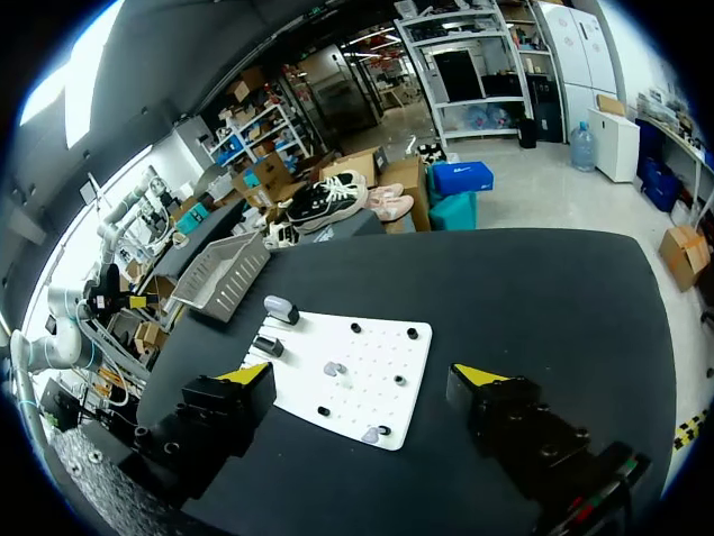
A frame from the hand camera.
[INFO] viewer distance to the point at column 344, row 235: 0.77 m
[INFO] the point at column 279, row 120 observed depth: 3.04 m
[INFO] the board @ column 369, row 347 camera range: 0.29 m
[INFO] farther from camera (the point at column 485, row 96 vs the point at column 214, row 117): the point at column 214, row 117
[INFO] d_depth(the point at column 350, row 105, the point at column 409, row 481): 3.83 m
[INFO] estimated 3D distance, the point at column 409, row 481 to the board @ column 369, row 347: 0.18 m
